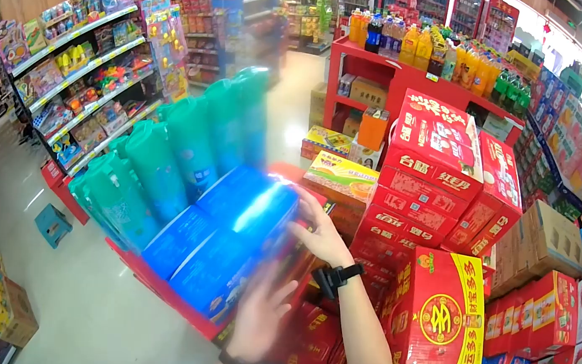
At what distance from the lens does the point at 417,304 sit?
17.03 inches

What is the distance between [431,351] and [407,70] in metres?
1.74

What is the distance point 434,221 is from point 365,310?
0.26 meters

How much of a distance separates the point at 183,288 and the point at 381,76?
87.82 inches

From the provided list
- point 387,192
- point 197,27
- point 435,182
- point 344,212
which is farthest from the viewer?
point 197,27

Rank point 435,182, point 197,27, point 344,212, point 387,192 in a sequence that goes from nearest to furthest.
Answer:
point 435,182 < point 387,192 < point 344,212 < point 197,27

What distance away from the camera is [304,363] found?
38.14 inches

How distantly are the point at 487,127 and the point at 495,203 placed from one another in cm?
186.8

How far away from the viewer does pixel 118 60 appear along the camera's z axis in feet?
4.84

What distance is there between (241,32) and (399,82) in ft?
5.53

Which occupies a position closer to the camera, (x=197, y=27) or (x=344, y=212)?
(x=344, y=212)

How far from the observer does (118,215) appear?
32.1cm

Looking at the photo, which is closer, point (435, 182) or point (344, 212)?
point (435, 182)

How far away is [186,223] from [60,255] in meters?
2.23

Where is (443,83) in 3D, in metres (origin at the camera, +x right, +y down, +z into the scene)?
(1.145, -0.741, 1.566)

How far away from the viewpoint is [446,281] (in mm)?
468

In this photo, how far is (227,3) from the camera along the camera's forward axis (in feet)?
7.16

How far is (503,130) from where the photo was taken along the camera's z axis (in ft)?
5.29

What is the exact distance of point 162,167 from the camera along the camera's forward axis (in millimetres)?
358

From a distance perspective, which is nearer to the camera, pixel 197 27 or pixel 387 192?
pixel 387 192

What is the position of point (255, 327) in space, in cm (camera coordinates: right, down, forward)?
(-5.0, 22.2, 34.7)

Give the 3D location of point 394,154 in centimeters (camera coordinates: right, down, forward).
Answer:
(19.9, -5.4, 46.4)

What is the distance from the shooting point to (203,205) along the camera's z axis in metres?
0.44
